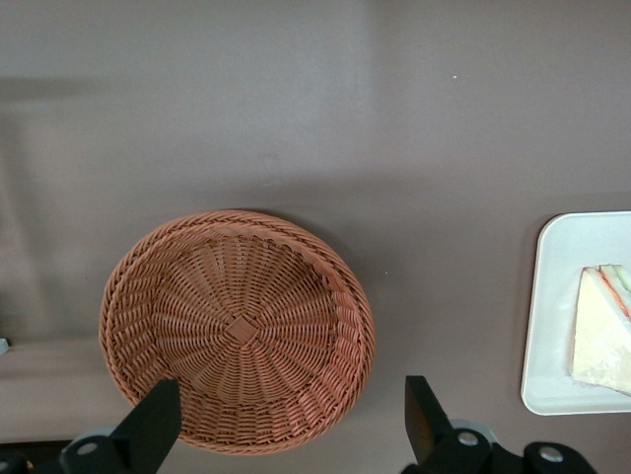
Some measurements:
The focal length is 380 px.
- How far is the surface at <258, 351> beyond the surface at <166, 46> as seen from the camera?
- From the camera, the surface at <258, 351> is more distant than the surface at <166, 46> by 0.070 meters.
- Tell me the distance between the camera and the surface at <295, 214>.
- The camera is separated from the surface at <295, 214> by 0.433 meters.
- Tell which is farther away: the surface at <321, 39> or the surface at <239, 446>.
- Of the surface at <321, 39> and the surface at <239, 446>, the more remote from the camera is the surface at <239, 446>.
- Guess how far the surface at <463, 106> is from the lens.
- The surface at <463, 106> lies at roughly 0.404 meters from the camera.
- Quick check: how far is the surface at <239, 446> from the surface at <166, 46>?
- distance from the surface at <239, 446> to the surface at <166, 46> is roughly 0.449 meters
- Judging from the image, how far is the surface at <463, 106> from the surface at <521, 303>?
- distance from the surface at <463, 106> to the surface at <521, 303> is roughly 0.244 meters
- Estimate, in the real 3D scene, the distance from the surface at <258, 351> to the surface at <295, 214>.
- Between the surface at <258, 351> and the surface at <295, 214>, the distance is 0.170 meters.
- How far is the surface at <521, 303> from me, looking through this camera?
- The camera is separated from the surface at <521, 303> by 0.462 meters.
